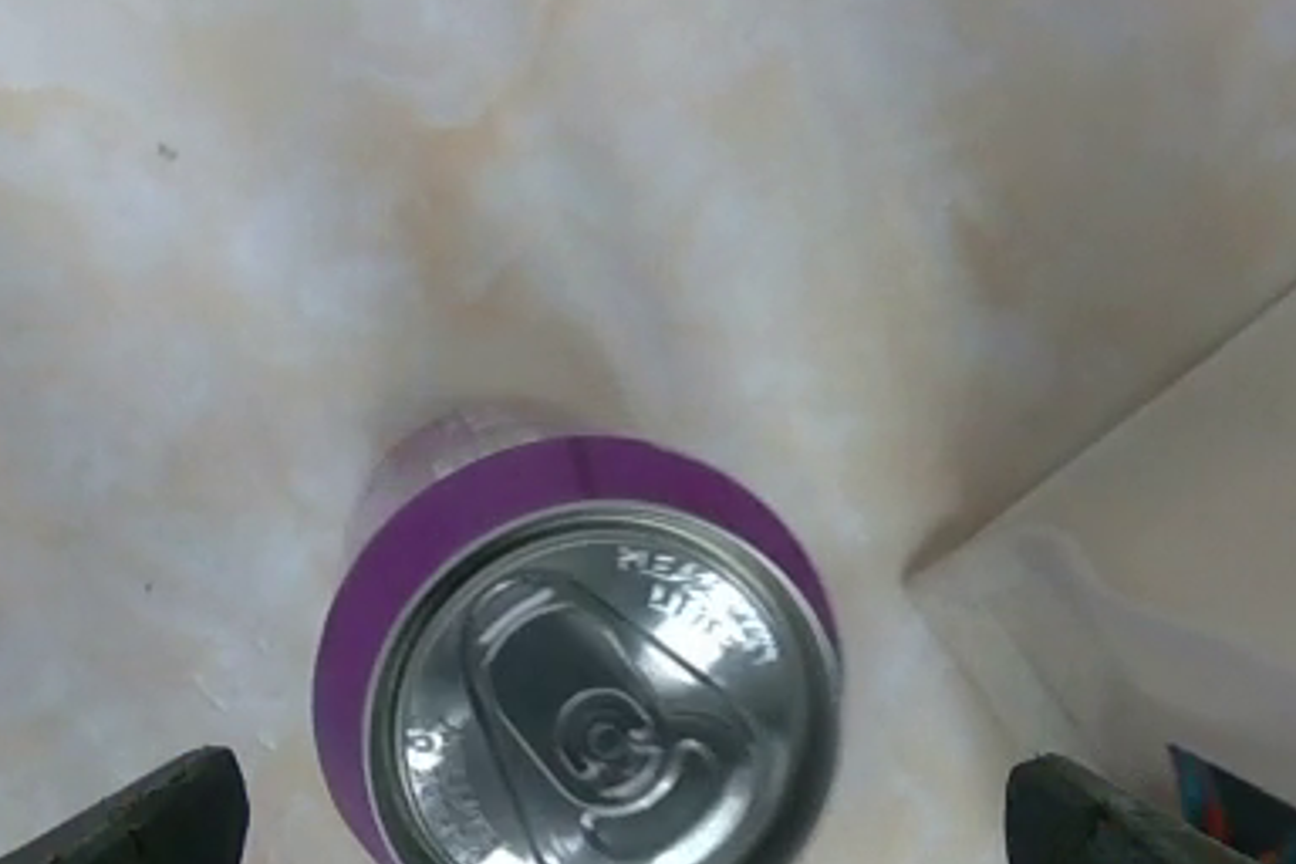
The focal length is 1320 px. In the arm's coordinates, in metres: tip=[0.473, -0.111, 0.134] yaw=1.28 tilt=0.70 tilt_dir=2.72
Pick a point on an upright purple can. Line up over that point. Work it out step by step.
Upright purple can: at (595, 703)
Where the gripper would land: (625, 790)
Offset right in the image ≈ -0.003 m
Offset up in the image ≈ 0.011 m
Image right, in the arm's axes = (cos(yaw), sin(yaw)) = (cos(1.28), sin(1.28)) = (0.287, 0.958)
Image up, in the arm's axes = (-sin(yaw), cos(yaw)) = (-0.958, 0.287)
Move = offset right · image right + offset up · image up = -0.003 · (0.287, 0.958) + 0.011 · (-0.958, 0.287) = (-0.011, 0.000) m
Target = tip + move = (0.473, -0.111) + (-0.011, 0.000) = (0.462, -0.111) m
Length of the move = √((-0.011)² + 0.000²) = 0.011 m
Lined up before moving (within 0.02 m)? 0.011 < 0.02, so yes
